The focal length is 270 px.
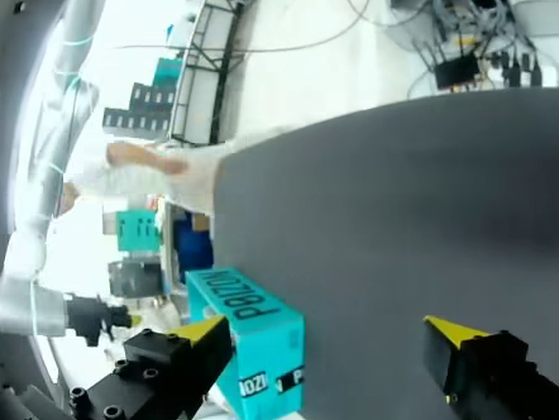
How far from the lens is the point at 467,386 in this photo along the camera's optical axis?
0.053 meters

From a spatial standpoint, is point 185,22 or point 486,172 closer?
point 486,172

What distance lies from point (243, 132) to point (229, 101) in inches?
29.08

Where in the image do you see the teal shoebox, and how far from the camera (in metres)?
(244, 334), 0.453 metres

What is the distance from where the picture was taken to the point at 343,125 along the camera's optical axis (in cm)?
44.8

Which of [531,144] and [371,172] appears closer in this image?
[531,144]

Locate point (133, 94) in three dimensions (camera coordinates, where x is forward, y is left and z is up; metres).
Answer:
(2.285, 1.559, 1.178)

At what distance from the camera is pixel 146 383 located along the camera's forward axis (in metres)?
0.058

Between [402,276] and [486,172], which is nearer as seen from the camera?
[486,172]

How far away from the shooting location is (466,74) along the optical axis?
0.736m

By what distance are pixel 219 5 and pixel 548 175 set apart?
4.331 m

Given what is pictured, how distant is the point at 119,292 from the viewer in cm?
236.8

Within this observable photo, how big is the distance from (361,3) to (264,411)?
6.993 ft

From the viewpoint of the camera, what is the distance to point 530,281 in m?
0.186

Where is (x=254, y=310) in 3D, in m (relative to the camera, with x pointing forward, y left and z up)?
(0.552, 0.059, -0.216)

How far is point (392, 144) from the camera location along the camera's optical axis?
35.9cm

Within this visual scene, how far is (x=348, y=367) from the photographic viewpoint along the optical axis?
16.58 inches

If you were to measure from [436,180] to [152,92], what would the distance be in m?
2.879
